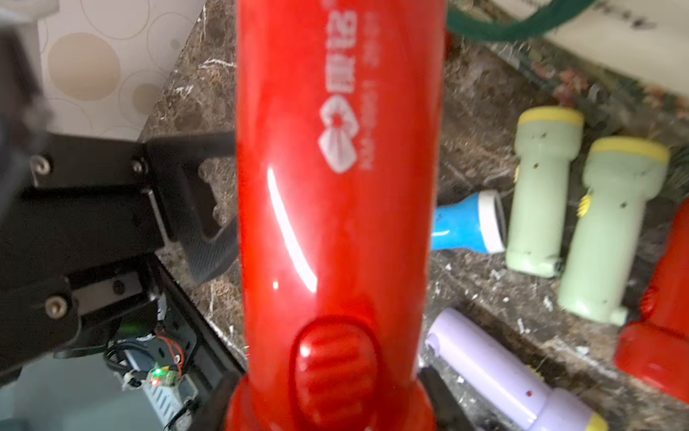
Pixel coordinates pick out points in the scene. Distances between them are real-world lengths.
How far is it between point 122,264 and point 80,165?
4.2 centimetres

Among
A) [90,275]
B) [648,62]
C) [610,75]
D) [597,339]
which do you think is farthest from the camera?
[597,339]

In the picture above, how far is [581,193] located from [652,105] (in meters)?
0.082

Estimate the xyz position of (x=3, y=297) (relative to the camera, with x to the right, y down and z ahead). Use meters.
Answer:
(-0.094, 0.021, 0.094)

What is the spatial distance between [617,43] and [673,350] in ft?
0.570

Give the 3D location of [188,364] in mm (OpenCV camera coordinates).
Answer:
(-200, 175, 451)

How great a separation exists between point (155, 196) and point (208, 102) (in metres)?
0.424

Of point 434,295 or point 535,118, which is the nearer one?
point 535,118

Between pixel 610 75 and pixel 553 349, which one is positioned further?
pixel 553 349

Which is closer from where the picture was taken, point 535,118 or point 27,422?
point 535,118

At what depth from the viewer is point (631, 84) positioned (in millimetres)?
225

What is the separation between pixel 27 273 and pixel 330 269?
0.110 meters

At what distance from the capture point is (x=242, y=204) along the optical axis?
0.061m

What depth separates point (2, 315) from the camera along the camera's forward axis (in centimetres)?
9.3

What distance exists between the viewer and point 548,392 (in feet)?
0.855

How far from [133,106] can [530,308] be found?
698mm

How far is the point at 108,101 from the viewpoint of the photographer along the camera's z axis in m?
0.599

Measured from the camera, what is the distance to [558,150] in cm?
27.1

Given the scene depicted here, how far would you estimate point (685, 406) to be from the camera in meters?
0.252

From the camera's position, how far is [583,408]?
25.0 cm

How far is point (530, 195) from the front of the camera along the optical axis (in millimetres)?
280

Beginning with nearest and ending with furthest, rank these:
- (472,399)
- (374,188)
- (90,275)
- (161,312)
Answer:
(374,188) → (90,275) → (472,399) → (161,312)

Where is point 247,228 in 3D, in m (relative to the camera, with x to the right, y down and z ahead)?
(-0.017, 0.002, 0.061)
